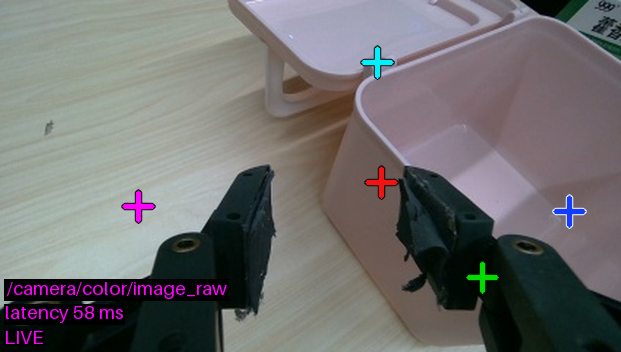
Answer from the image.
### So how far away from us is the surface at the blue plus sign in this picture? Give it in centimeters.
29.7

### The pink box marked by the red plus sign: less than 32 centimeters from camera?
Yes.

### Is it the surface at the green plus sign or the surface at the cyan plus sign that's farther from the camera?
surface at the cyan plus sign

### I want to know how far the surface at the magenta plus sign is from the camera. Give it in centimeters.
25.1

